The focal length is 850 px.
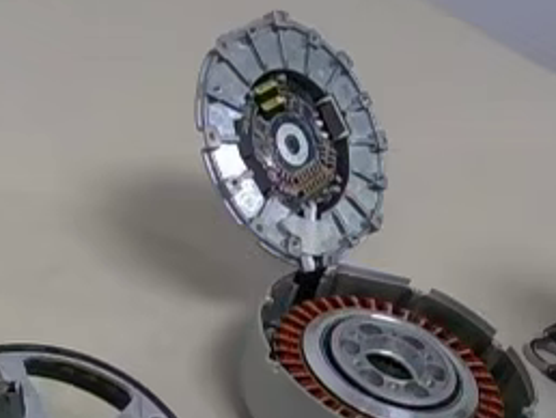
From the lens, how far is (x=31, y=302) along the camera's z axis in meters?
0.257

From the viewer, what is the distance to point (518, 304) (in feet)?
1.119

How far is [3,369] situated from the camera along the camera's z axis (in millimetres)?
199

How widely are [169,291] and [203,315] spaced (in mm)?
15

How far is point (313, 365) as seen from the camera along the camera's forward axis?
243 mm

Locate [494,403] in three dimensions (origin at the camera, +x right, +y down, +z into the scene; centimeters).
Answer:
(6.4, 5.8, 25.3)

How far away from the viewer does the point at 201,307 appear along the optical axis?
28.4cm

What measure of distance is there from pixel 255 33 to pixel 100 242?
0.088 metres

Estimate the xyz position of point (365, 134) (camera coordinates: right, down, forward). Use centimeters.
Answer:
(3.1, -2.6, 31.5)

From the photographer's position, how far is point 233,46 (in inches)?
11.31

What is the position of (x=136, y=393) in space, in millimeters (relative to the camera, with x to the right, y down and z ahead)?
(-35, 46, 209)

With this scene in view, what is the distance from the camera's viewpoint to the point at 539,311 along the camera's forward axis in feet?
1.124

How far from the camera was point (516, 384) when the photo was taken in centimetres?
25.7

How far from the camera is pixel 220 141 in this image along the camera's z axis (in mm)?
277

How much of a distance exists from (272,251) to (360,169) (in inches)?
2.06
